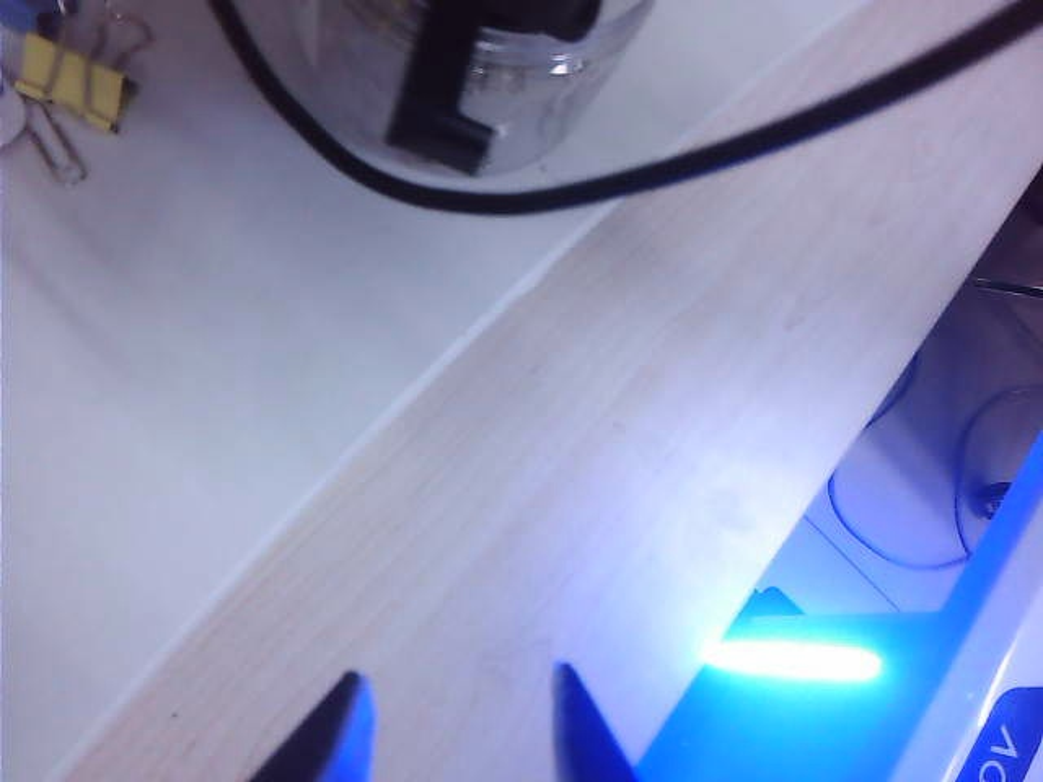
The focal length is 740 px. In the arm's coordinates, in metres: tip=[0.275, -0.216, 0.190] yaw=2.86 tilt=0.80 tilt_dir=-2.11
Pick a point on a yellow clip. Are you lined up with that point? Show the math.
Yellow clip: pixel (88, 88)
Going straight down, the gripper lands at: (376, 621)
Error right in the picture ~ -0.093 m
Error up in the picture ~ 0.141 m
Picture right, in the arm's axes = (cos(yaw), sin(yaw)) = (cos(2.86), sin(2.86)) = (-0.961, 0.278)
Picture up, in the arm's axes = (-sin(yaw), cos(yaw)) = (-0.278, -0.961)
Move = error right * picture right + error up * picture up = -0.093 * (-0.961, 0.278) + 0.141 * (-0.278, -0.961) = (0.050, -0.161) m
New position = tip + move = (0.275, -0.216) + (0.050, -0.161) = (0.325, -0.377) m
Length of the move = sqrt(0.050**2 + (-0.161)**2) = 0.169 m
Lined up (within 0.02 m)? 0.169 >= 0.02, so no
